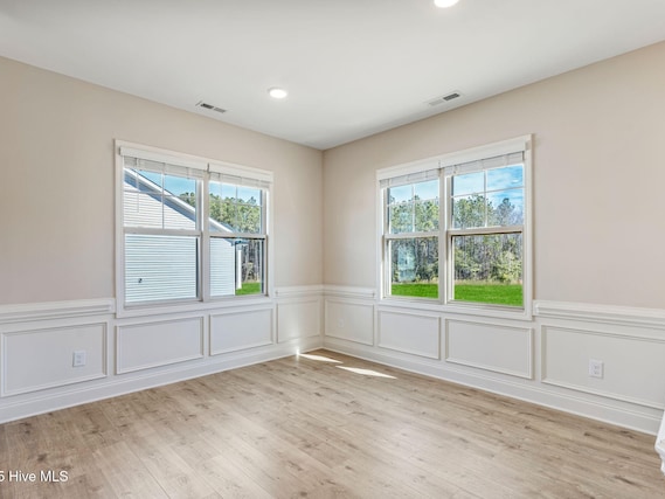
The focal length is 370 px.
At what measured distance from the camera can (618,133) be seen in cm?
282

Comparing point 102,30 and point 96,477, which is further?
point 102,30

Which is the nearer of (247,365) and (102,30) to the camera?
(102,30)

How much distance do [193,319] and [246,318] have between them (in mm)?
664

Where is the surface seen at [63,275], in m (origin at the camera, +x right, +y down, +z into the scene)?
(-2.31, 0.22, 3.17)

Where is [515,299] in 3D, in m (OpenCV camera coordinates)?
(1.74, 0.48, 3.46)

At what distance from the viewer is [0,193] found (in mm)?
2873

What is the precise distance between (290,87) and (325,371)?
9.95ft

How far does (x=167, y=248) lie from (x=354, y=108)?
2472 millimetres

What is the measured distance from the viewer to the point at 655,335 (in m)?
2.66

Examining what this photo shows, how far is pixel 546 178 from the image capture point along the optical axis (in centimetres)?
321

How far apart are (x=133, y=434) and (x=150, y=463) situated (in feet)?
1.60

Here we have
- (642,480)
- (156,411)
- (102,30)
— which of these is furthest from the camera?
(156,411)

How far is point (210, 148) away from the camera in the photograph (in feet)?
13.7

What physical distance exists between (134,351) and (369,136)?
360 cm

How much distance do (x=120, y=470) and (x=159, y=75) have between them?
119 inches

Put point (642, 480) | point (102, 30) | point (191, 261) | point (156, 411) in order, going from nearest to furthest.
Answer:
point (642, 480) → point (102, 30) → point (156, 411) → point (191, 261)

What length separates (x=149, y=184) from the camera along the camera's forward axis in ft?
12.3

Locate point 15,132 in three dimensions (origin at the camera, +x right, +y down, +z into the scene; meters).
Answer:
(-2.55, -0.94, 2.96)

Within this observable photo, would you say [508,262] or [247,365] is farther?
[247,365]

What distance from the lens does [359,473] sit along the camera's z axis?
2.20m

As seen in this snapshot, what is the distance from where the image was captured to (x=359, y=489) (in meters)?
2.05

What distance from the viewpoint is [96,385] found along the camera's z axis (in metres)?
3.32
